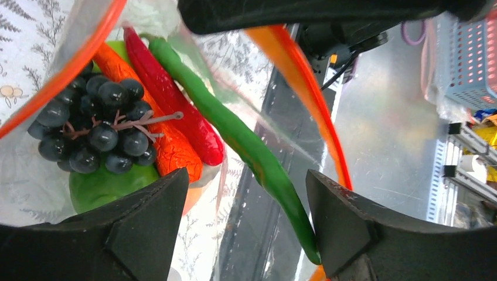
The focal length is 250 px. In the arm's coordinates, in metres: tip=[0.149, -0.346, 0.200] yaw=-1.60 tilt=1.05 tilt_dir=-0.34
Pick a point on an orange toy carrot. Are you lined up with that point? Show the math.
Orange toy carrot: pixel (176, 155)
Where the gripper would land, going straight down: (246, 174)
Error right in the picture ≈ -0.024 m
Error up in the picture ≈ 0.014 m
Picture right, in the arm's axes = (cos(yaw), sin(yaw)) = (cos(-1.60), sin(-1.60)) = (-0.029, -1.000)
Picture up, in the arm's axes = (-sin(yaw), cos(yaw)) = (1.000, -0.029)
Move = error right × picture right + error up × picture up = -0.024 × (-0.029, -1.000) + 0.014 × (1.000, -0.029) = (0.015, 0.024) m
New position = tip + move = (0.149, -0.346) + (0.015, 0.024) = (0.164, -0.322) m
Length of the move = √(0.015² + 0.024²) = 0.028 m
Lined up (within 0.02 m)? 0.028 ≥ 0.02, so no
